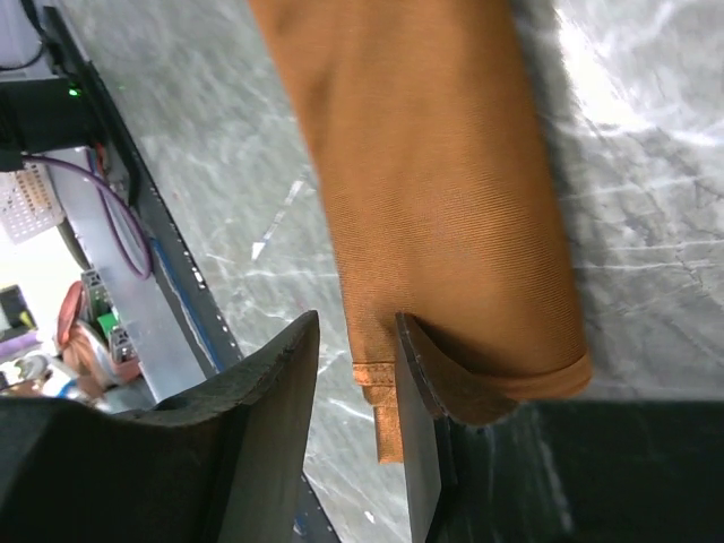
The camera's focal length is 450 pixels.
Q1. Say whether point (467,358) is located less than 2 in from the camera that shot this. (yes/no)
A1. No.

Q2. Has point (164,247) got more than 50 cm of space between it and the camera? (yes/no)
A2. No.

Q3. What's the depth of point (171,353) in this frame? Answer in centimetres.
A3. Around 54.2 cm.

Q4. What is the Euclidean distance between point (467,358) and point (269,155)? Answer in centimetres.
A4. Around 14.4 cm.

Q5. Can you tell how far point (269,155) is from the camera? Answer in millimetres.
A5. Around 219 mm.

